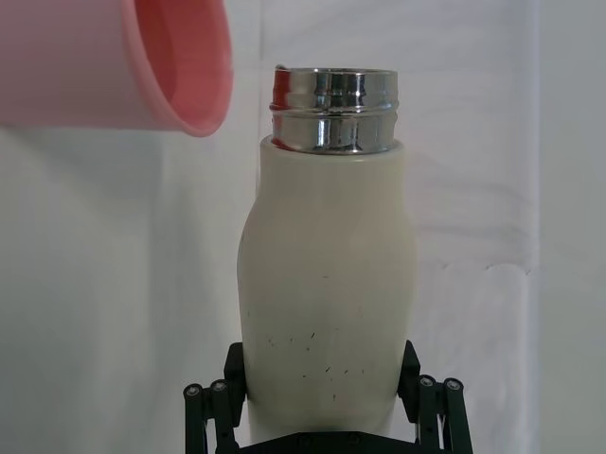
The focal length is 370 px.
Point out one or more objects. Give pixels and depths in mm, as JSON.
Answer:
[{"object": "bottle", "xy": [327, 294], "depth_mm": 114}]

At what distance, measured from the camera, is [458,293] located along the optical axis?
1.230 feet

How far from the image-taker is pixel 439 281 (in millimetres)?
379

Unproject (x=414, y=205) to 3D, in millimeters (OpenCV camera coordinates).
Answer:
(113, -28, 388)

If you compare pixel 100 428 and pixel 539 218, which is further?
pixel 539 218

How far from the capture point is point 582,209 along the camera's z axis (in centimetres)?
37.1

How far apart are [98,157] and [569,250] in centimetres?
41.9

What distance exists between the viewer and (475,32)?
0.38m

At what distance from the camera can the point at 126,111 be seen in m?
0.12

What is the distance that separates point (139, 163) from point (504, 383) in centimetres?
37.8

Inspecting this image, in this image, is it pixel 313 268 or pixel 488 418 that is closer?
pixel 313 268

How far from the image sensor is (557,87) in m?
0.37

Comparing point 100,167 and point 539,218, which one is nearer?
point 100,167

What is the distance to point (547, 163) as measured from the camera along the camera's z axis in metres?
0.38

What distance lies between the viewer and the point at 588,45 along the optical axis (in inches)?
14.52

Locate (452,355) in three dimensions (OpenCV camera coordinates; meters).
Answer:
(0.147, 0.123, 0.374)

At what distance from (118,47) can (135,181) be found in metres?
0.14

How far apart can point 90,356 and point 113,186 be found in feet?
0.30
